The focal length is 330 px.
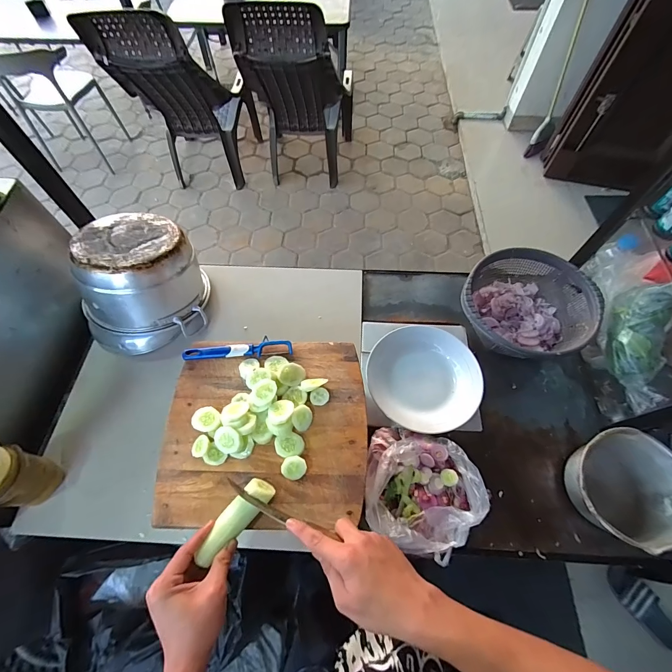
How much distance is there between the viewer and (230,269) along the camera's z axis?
0.862 metres

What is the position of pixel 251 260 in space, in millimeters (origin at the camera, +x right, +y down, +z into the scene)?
(-521, -466, 2062)

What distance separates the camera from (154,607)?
352 mm

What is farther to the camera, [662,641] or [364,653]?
[662,641]

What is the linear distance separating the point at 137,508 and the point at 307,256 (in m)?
1.676

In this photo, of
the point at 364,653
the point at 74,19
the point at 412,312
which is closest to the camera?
the point at 364,653

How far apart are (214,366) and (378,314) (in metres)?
0.388

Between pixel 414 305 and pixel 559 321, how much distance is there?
312mm

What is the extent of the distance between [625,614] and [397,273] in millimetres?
1429

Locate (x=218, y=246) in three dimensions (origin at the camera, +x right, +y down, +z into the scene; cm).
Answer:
(-74.2, -56.2, 210.0)

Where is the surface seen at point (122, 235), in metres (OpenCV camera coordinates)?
(-0.415, -0.196, 0.648)

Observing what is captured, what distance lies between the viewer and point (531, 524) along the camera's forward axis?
578mm

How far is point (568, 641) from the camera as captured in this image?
115.4 cm

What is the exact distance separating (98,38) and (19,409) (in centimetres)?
178.1

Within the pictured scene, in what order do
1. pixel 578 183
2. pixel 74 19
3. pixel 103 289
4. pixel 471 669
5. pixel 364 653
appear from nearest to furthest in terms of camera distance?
pixel 471 669 → pixel 364 653 → pixel 103 289 → pixel 74 19 → pixel 578 183

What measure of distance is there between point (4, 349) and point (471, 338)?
2.999 ft

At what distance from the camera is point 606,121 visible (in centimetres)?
205.6

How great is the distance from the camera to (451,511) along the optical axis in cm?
51.7

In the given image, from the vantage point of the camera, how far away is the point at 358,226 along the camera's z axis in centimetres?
216.7

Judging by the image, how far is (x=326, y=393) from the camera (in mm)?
528

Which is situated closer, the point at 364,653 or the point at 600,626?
the point at 364,653

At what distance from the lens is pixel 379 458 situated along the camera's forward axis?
575mm

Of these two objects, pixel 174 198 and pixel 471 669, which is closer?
pixel 471 669
